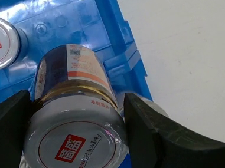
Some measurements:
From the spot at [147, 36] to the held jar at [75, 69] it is 25.3 cm.
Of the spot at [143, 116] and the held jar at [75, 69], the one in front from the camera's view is the spot at [143, 116].
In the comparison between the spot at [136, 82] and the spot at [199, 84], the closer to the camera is the spot at [136, 82].
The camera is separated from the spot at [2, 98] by 33.3 cm.
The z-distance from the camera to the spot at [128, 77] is 36.6 cm.
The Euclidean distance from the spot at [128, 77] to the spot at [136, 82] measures 2.6 cm.
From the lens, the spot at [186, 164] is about 5.9 cm away.
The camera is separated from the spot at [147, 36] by 37.9 cm.
